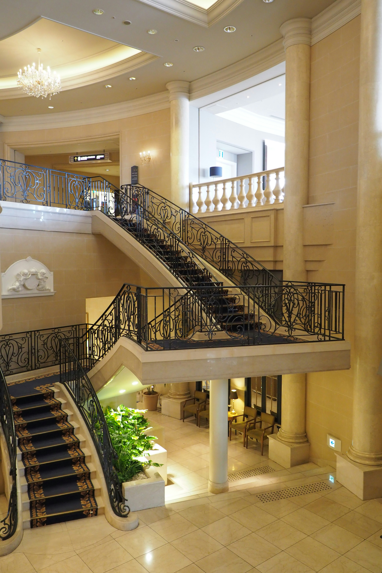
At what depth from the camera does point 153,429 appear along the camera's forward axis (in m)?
9.70

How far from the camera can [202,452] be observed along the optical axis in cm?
1008

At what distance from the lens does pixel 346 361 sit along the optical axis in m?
6.73

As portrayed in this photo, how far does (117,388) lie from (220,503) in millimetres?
3467

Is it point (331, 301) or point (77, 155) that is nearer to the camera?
point (331, 301)

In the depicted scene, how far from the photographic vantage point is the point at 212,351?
6.18m

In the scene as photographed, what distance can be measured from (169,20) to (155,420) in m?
9.83

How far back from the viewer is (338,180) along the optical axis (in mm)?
7656

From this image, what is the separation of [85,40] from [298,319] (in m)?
8.35

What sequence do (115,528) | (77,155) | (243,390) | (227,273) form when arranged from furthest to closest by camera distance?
(77,155)
(243,390)
(227,273)
(115,528)

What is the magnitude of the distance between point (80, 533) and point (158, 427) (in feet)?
13.1

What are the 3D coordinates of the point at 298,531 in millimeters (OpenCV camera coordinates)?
(1466, 3341, 5781)

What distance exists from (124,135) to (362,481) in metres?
10.9

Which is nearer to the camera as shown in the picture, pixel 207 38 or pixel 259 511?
pixel 259 511

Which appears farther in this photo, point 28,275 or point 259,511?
point 28,275

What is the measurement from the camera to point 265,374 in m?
6.43

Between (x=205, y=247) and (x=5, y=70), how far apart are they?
25.2 ft

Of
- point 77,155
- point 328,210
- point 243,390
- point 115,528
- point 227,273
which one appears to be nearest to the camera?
point 115,528

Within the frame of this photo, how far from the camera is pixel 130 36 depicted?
29.1ft

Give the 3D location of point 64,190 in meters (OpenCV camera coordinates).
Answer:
(-4.01, -3.04, 13.44)

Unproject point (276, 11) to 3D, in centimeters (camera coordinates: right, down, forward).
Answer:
(157, -508, 783)

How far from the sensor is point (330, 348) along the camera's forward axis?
661cm

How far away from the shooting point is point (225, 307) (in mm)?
8453
